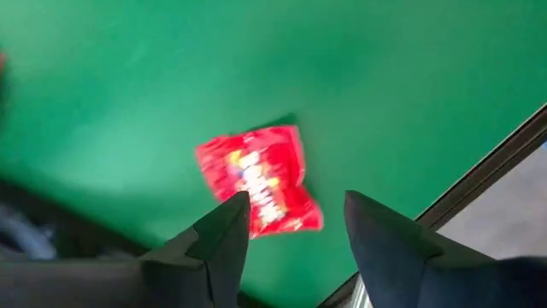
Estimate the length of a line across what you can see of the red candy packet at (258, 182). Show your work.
Real span ≈ 7.8 cm
Edges: (244, 132), (273, 233)
Span in the image = sqrt((273 - 244)^2 + (233 - 132)^2) = 105 px
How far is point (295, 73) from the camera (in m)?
0.174
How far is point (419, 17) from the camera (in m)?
0.158
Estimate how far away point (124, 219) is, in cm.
23.2
